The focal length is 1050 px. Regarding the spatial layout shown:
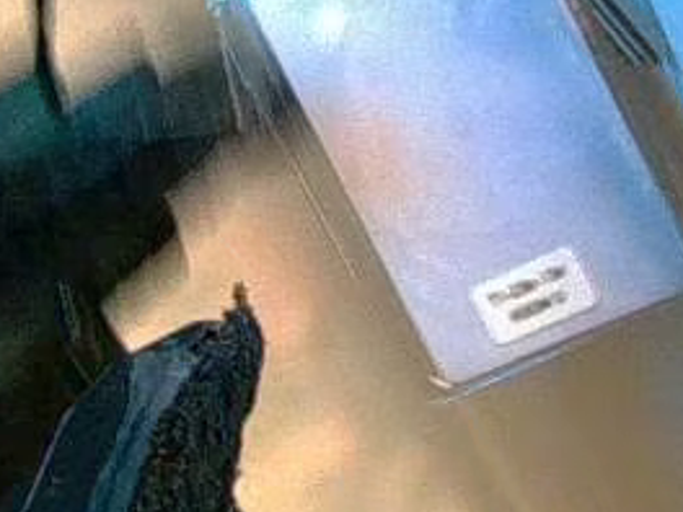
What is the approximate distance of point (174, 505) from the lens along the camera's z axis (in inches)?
3.32

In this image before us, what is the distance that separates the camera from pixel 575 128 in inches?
6.26

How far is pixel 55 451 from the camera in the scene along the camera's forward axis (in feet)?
0.27

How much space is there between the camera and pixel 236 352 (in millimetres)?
104

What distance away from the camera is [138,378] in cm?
9.0

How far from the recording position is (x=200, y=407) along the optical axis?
0.09 m
